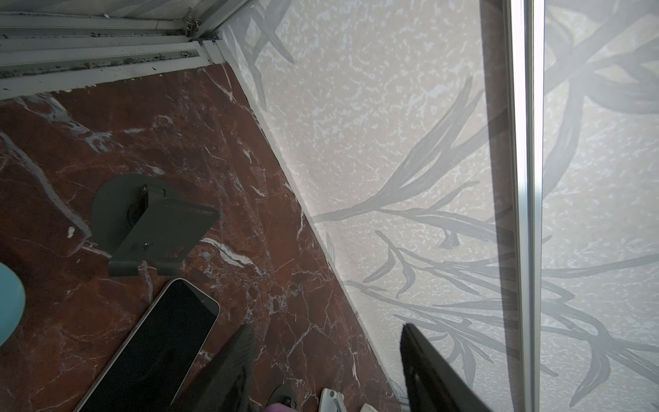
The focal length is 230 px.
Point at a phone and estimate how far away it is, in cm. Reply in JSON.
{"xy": [138, 382], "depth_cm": 21.1}
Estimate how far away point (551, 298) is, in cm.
46.9
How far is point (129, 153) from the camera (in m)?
0.239
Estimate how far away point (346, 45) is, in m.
0.350
